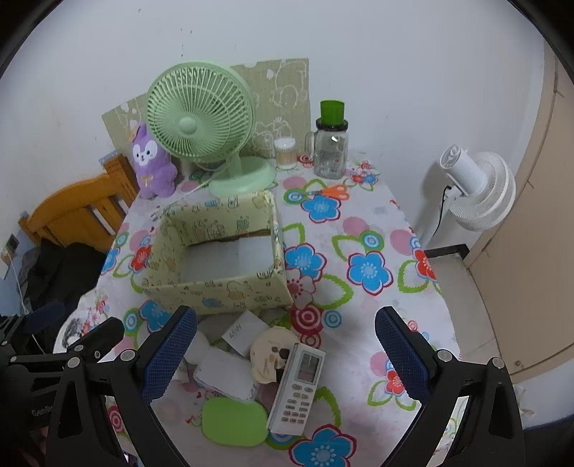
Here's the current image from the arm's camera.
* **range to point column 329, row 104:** 38.2 cm
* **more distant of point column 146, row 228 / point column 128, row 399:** point column 146, row 228
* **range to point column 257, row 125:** 52.4 cm
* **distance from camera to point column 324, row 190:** 48.2 cm
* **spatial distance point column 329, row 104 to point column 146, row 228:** 50.5 cm
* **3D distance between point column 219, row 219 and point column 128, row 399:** 33.7 cm
